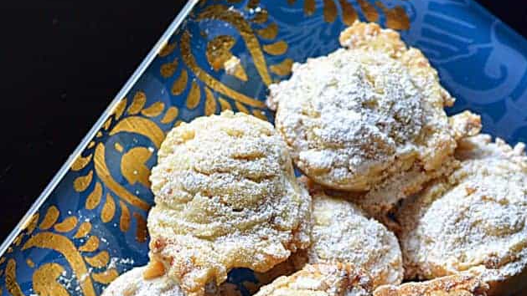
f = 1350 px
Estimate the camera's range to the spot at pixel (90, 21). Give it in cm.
39.7 centimetres
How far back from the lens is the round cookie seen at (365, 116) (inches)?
13.5 inches
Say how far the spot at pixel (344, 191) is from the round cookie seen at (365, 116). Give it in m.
0.021 metres
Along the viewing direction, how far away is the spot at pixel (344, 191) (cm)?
35.2 centimetres
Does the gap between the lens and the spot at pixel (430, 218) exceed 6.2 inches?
Yes
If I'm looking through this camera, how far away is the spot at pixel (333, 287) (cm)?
32.4 centimetres
